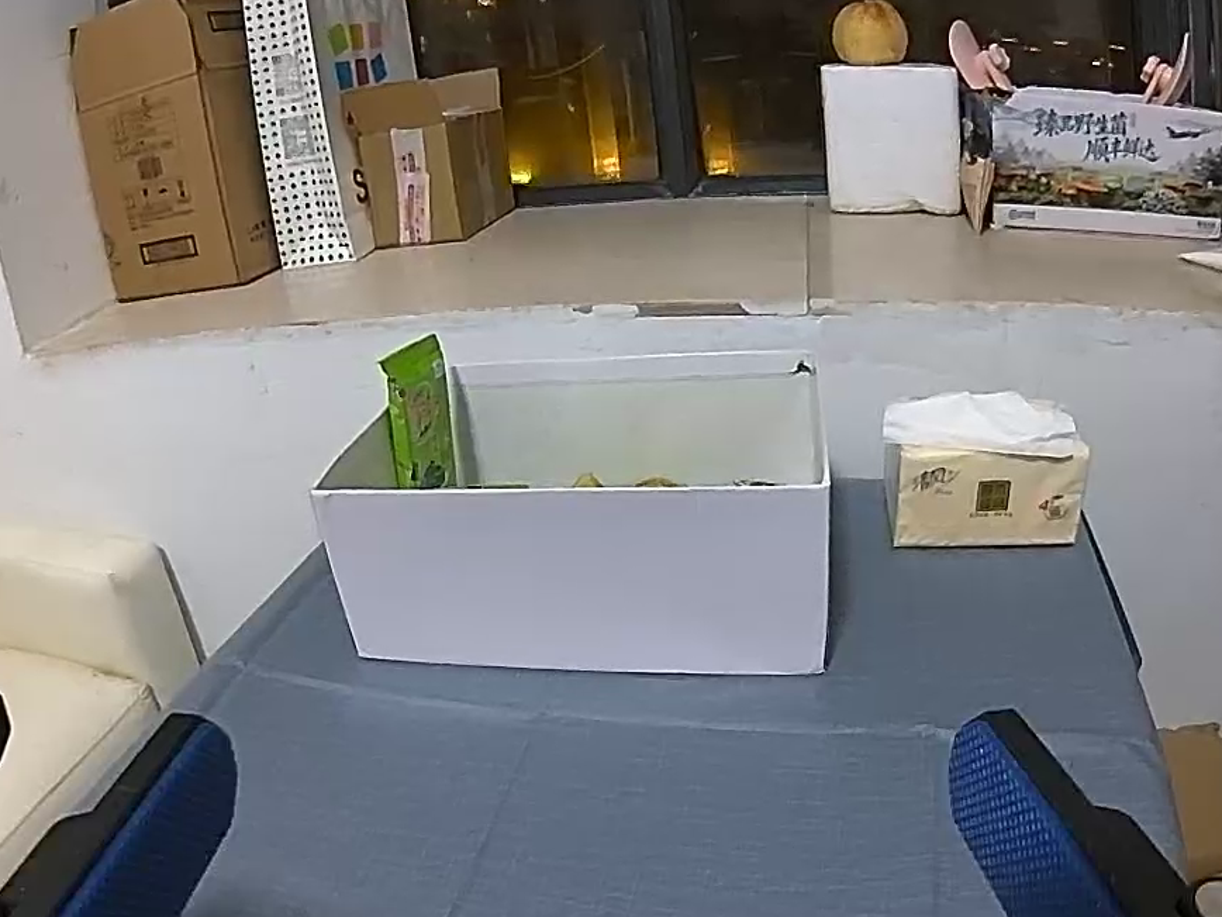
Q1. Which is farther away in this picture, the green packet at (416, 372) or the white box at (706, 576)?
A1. green packet

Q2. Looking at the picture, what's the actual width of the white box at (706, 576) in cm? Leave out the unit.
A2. 27.8

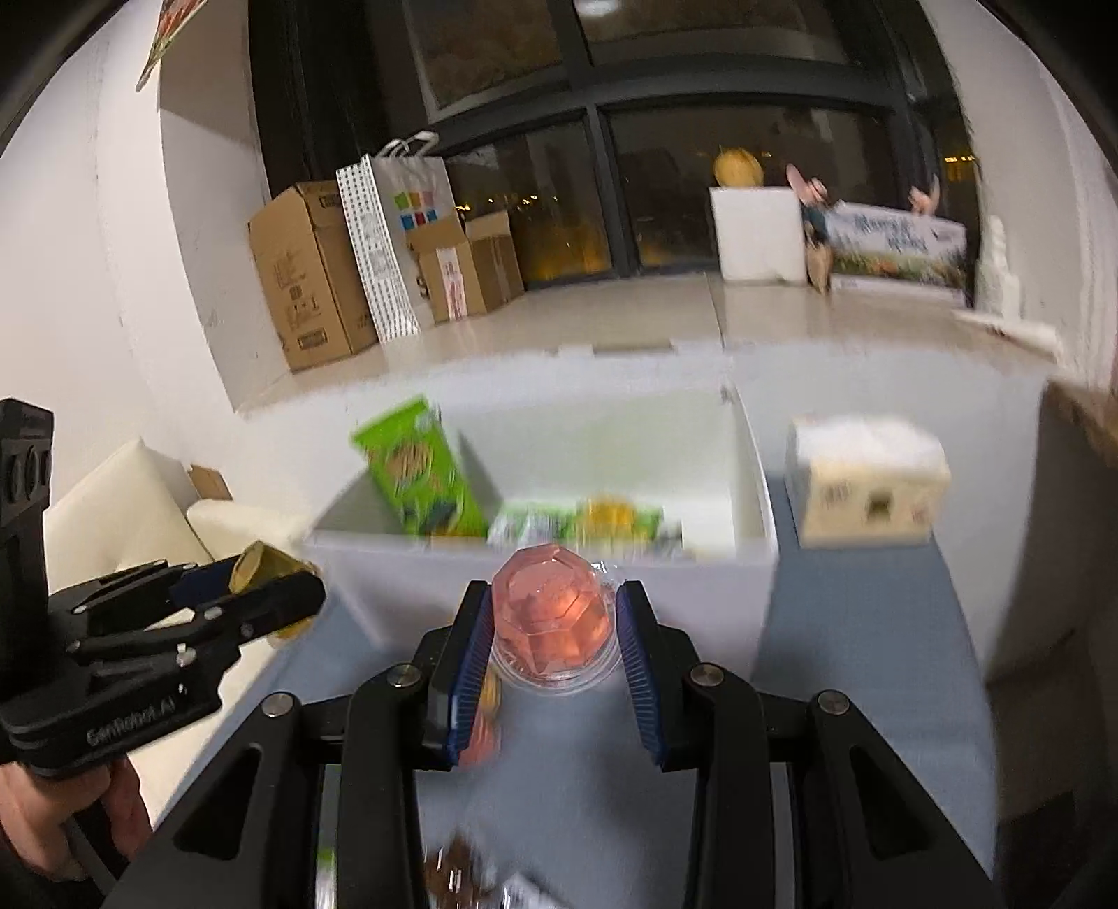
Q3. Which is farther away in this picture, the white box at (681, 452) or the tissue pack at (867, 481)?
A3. white box

